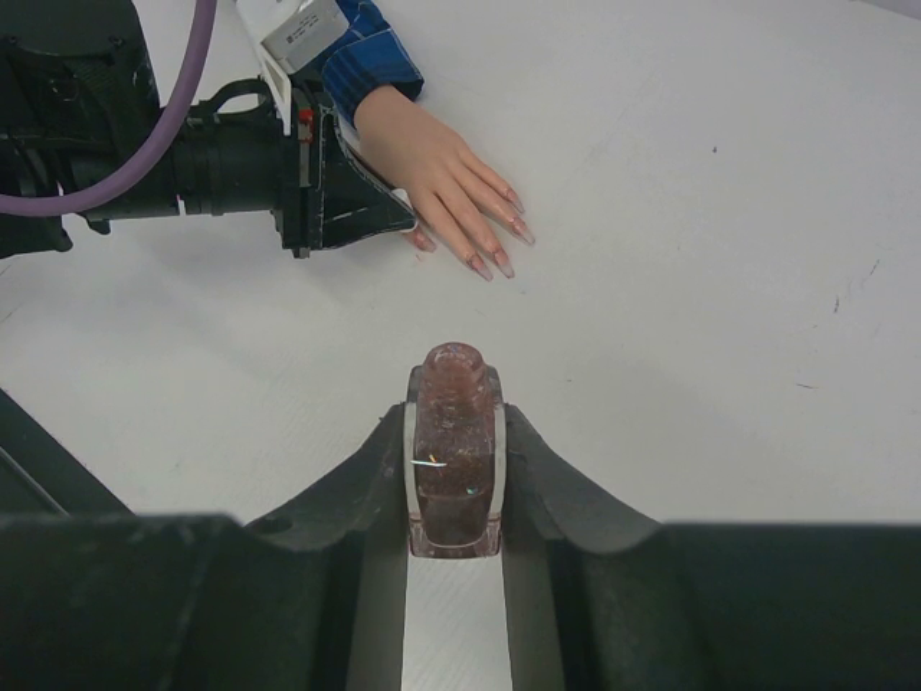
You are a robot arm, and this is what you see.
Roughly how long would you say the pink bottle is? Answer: 4.6 centimeters
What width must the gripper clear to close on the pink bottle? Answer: 2.0 centimeters
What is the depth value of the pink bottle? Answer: 11.1 centimeters
